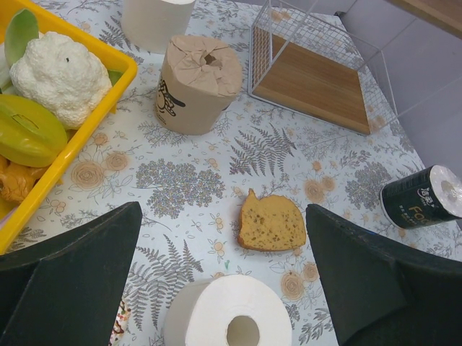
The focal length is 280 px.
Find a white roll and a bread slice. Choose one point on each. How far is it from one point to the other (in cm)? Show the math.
White roll: pixel (151, 21), depth ≈ 43.3 cm
Bread slice: pixel (271, 220), depth ≈ 41.7 cm
Gap in the image plane ≈ 35.3 cm
Depth gap = 43.3 - 41.7 = 1.6 cm
Straight-line distance = sqrt(gap in the image plane^2 + depth gap^2) = sqrt(35.3^2 + 1.6^2) = 35.3 cm
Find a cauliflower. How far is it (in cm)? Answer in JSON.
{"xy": [58, 75], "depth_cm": 31.1}
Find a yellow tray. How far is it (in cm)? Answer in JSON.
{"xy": [114, 60], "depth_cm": 38.5}
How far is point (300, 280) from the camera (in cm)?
42.5
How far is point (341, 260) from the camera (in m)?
0.105
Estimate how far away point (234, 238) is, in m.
0.410
